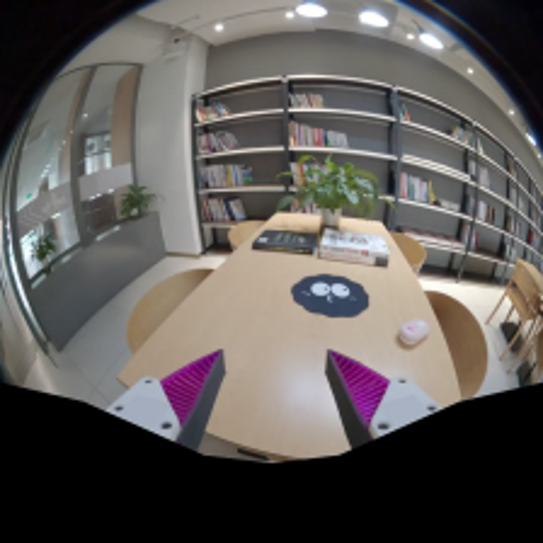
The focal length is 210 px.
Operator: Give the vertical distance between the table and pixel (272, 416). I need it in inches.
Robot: around 0.0 inches
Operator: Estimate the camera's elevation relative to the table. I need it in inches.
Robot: around 13.4 inches
